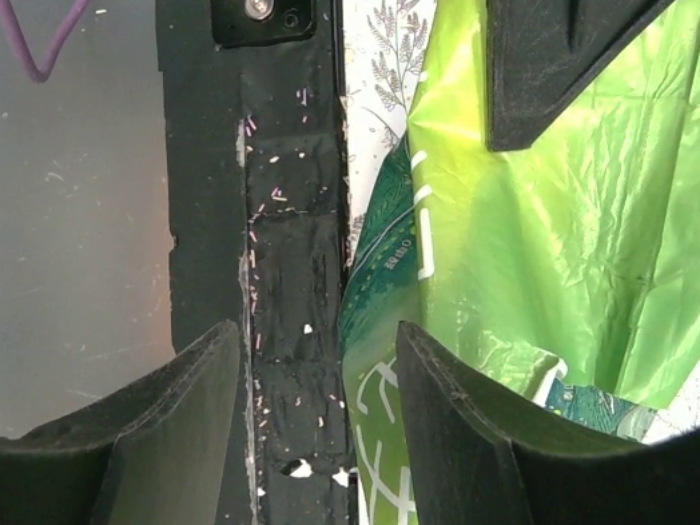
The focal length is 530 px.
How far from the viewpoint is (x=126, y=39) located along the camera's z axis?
1.182 feet

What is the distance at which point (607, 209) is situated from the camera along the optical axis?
0.17 meters

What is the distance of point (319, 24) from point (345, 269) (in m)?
0.16

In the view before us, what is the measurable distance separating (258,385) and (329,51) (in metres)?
0.22

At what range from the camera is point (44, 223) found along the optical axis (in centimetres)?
37.0

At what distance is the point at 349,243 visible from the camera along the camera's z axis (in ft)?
1.09

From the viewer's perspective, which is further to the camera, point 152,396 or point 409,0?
point 409,0

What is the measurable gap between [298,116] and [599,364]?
0.788 feet

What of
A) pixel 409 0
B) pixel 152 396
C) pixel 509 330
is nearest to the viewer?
pixel 152 396

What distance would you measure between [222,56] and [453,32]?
228mm

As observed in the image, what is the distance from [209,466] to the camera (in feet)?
0.36

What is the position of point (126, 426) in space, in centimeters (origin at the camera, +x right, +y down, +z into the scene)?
(-3.3, 2.4, 7.4)

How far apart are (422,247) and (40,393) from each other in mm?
342

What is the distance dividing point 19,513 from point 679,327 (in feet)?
0.55

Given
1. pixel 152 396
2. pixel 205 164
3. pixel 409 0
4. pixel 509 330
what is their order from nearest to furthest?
pixel 152 396, pixel 509 330, pixel 409 0, pixel 205 164

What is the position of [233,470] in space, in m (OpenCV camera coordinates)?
(-0.078, 0.138, 0.342)

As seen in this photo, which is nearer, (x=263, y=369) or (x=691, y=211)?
(x=691, y=211)

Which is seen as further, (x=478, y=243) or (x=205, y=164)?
(x=205, y=164)

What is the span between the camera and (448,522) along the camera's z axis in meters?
0.09

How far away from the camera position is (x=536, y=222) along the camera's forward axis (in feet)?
0.56

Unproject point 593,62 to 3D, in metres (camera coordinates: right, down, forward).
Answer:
(0.071, -0.058, 0.155)

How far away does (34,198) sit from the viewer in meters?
0.37

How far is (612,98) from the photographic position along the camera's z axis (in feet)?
0.54
